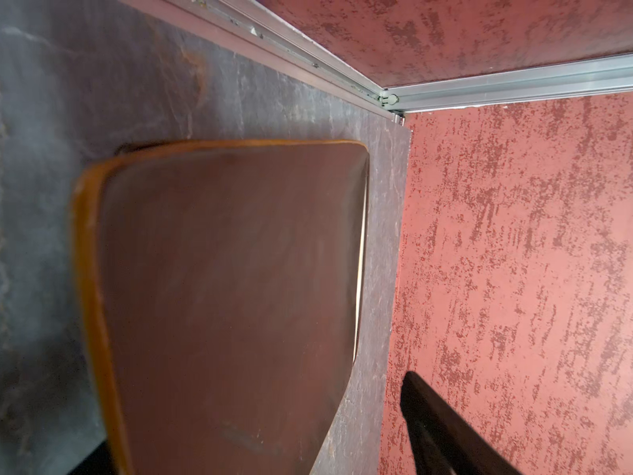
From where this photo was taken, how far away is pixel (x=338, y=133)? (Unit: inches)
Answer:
9.0 inches.
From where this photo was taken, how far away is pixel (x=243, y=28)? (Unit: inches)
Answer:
7.3 inches.
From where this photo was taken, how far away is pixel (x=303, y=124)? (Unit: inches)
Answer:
7.1 inches.
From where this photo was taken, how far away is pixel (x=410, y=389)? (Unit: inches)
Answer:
3.6 inches.
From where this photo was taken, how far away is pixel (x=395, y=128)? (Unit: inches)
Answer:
14.6 inches.
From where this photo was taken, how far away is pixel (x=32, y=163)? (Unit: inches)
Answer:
2.7 inches.
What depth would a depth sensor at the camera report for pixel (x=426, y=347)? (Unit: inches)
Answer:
21.0 inches.
